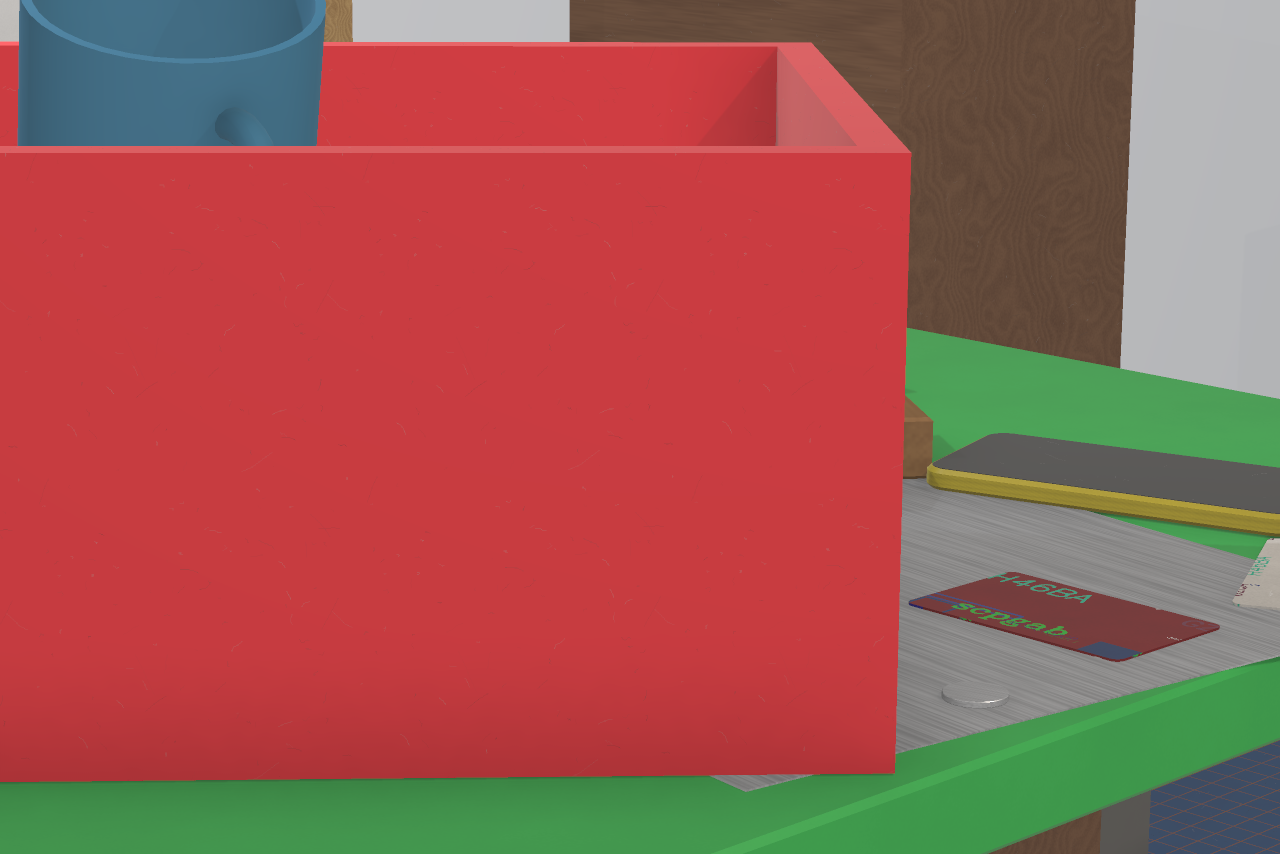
Prompt: Determine the additional camera distance of the card at pixel (1065, 616) over point (883, 261).
Response: approx. 17.6 centimeters

Prompt: Can you measure the card at pixel (1065, 616) to point (570, 425)?
Response: approx. 23.7 centimeters

Prompt: how far between point (913, 369) and point (1008, 753)
Response: approx. 50.4 centimeters

Prompt: please estimate depth for point (269, 511)
Response: approx. 83.5 centimeters

Prompt: I'm trying to tell which is farther from the camera, point (570, 425) or point (913, 369).
Response: point (913, 369)

